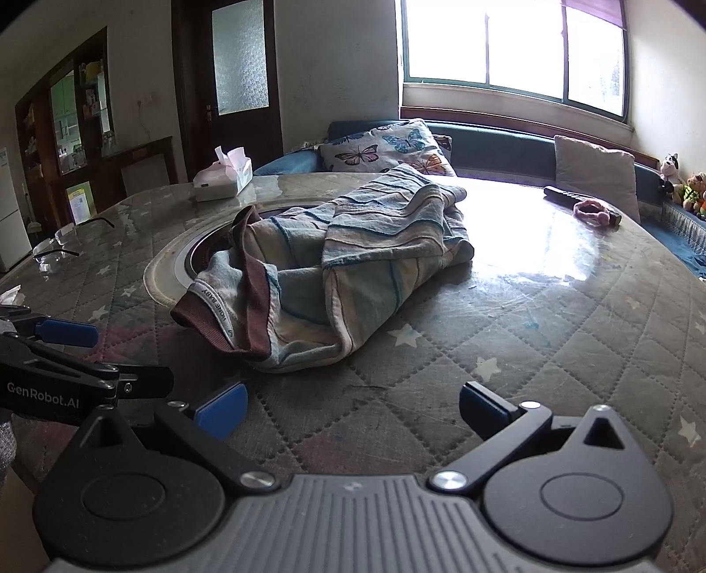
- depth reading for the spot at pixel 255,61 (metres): 1.92
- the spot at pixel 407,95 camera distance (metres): 2.14
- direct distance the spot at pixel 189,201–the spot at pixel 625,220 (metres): 0.84
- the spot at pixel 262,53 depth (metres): 1.87
